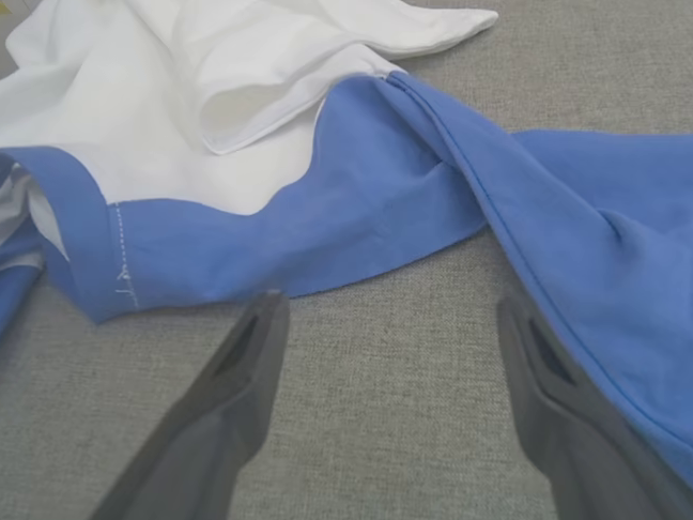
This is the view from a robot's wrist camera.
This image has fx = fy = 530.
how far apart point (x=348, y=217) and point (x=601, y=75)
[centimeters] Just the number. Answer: 14.7
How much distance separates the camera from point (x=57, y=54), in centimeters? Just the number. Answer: 29.8
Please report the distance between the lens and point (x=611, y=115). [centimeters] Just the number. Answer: 22.2
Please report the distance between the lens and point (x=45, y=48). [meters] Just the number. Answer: 0.308
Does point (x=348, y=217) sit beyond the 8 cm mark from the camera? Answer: Yep
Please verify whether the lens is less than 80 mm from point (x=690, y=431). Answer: Nope
